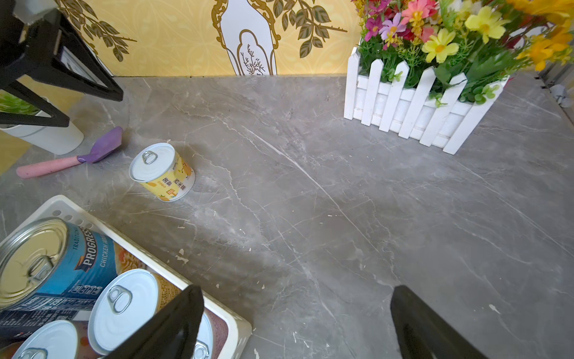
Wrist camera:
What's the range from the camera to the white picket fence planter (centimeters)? 33.2 centimetres
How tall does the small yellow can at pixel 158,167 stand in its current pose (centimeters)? 6.2 centimetres
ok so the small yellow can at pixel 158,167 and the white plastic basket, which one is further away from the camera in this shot The small yellow can
